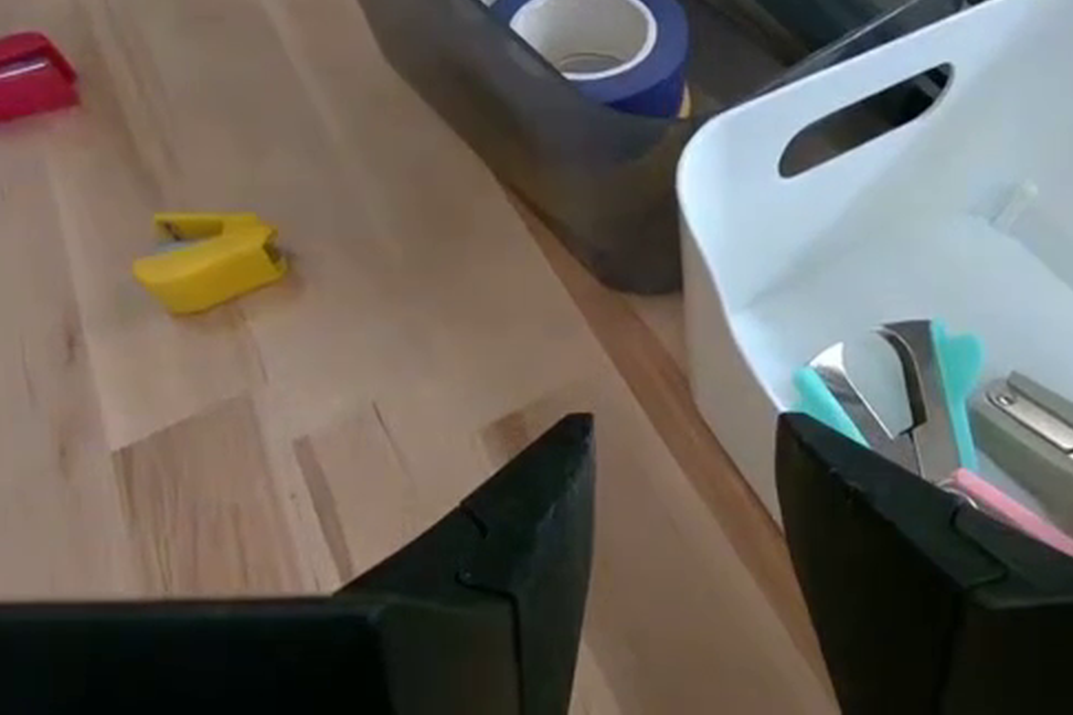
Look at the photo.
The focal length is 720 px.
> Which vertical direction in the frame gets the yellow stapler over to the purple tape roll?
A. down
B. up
B. up
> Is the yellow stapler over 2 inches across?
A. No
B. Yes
A. No
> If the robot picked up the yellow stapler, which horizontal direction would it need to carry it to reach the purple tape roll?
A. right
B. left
A. right
